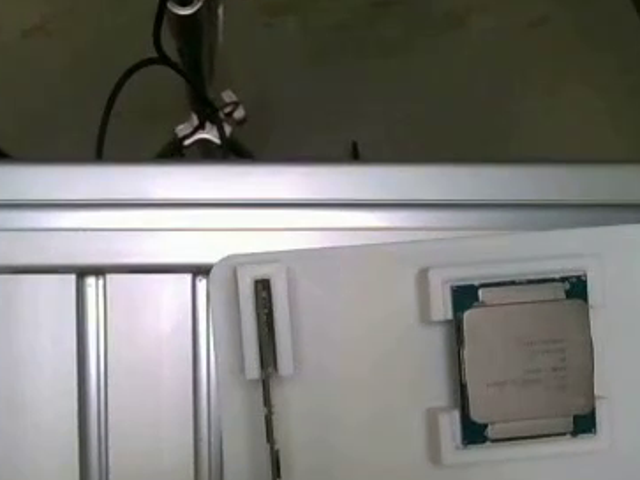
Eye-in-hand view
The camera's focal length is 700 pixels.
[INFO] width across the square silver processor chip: 4.2 centimeters
